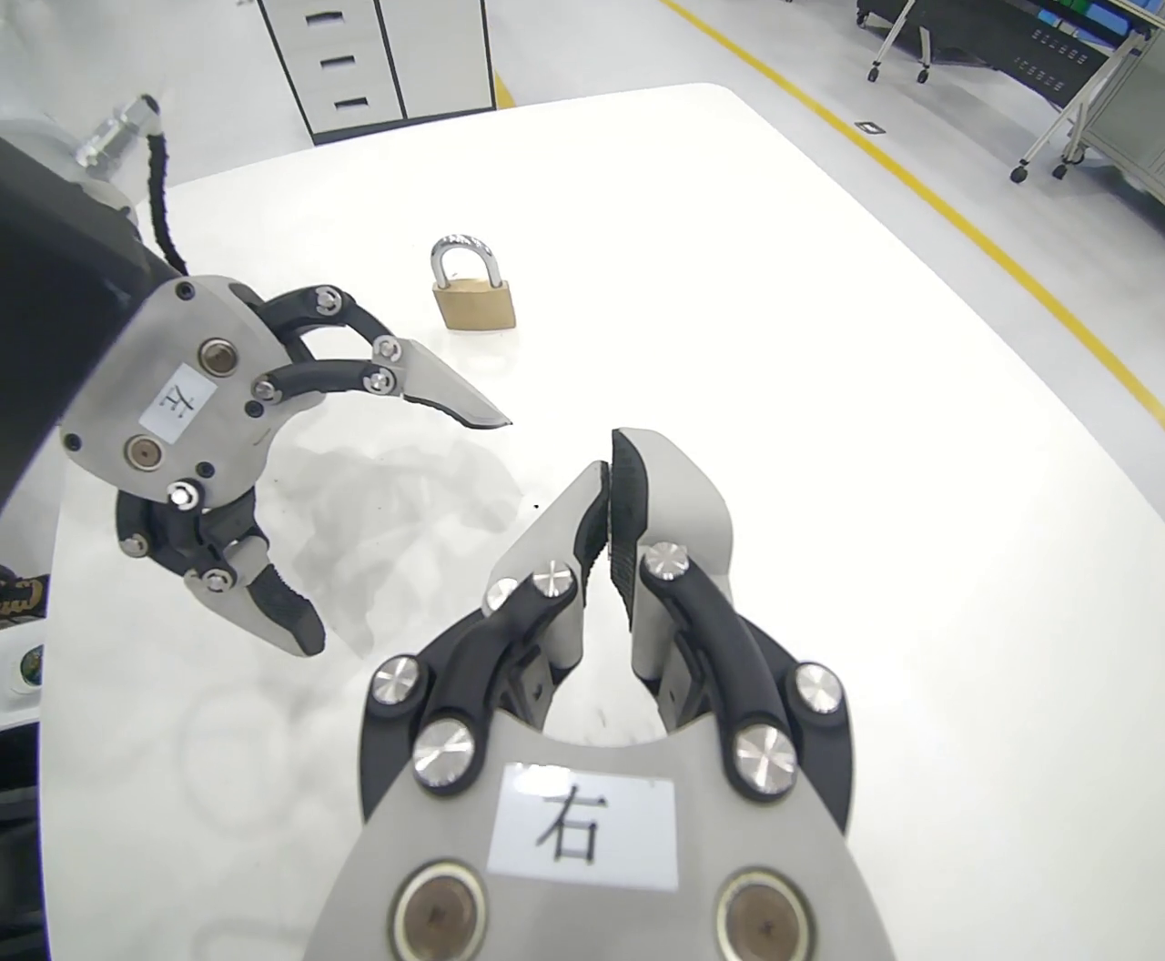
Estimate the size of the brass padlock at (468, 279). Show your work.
True span ≈ 5.6 cm
Edge pixels: (460, 235), (479, 330)
Span in the image = √((479 − 460)² + (330 − 235)²) = 97 px
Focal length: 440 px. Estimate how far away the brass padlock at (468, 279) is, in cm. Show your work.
Depth = focal length × true span / span in the image = 440 × 5.6 / 97 = 25.4 cm
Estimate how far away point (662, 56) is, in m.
2.268
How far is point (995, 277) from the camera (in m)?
1.488
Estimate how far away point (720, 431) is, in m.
0.236
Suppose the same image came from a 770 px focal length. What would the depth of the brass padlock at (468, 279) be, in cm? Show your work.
Depth = focal length × true span / span in the image = 770 × 5.6 / 97 = 44.5 cm
